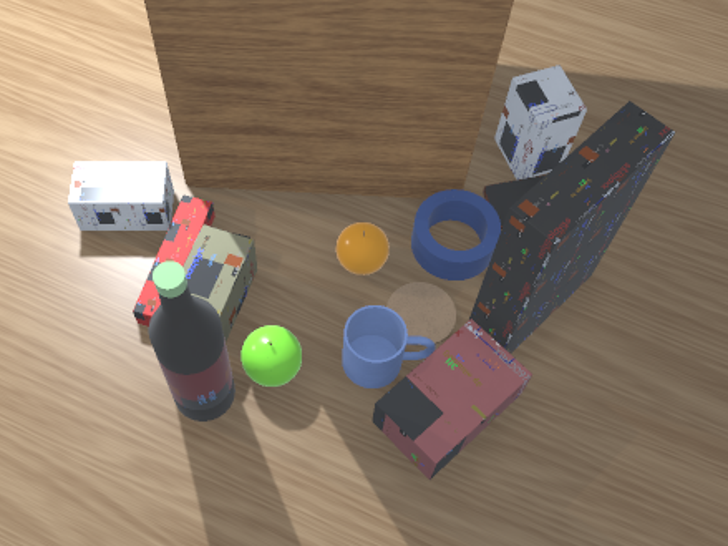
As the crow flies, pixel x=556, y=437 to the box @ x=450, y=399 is 0.15 m.
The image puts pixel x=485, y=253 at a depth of 1.12 m.
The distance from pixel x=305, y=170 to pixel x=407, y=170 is 0.13 m.
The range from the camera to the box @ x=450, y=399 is 1.01 m.
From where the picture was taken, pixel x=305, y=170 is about 1.16 m away.
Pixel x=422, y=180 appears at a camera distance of 1.18 m.
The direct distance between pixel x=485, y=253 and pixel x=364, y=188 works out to 0.19 m.
